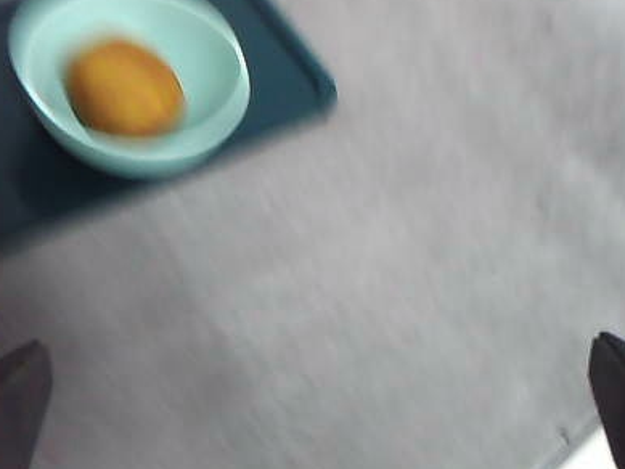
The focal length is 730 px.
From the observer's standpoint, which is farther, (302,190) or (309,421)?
(302,190)

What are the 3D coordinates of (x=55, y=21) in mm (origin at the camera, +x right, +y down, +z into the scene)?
(-141, -117, 397)

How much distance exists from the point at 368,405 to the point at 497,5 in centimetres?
37.0

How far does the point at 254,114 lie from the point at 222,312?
13.7cm

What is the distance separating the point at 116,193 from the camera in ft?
1.35

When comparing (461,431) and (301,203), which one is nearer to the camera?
(461,431)

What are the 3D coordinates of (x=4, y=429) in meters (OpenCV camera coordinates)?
(-0.045, 0.028, 0.110)

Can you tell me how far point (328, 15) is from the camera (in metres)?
0.53

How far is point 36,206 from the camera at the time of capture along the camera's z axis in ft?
1.28

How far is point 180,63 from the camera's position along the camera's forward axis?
445mm

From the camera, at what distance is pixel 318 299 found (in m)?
0.42

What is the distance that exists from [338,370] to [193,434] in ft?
0.28

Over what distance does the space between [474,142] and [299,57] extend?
13.9cm

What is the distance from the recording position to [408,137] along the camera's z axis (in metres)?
0.50

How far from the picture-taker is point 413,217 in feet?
1.54

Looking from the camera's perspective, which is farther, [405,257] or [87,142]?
[405,257]

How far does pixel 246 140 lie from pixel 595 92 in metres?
0.31

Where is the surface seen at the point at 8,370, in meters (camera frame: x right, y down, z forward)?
(-0.045, 0.020, 0.112)

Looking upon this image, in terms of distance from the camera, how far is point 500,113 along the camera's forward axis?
0.54 meters

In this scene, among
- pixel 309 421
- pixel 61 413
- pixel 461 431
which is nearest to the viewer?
pixel 61 413

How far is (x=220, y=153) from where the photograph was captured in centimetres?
44.7

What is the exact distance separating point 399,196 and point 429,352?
10.5 centimetres

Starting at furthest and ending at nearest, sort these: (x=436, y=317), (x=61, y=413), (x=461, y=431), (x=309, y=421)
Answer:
(x=436, y=317), (x=461, y=431), (x=309, y=421), (x=61, y=413)
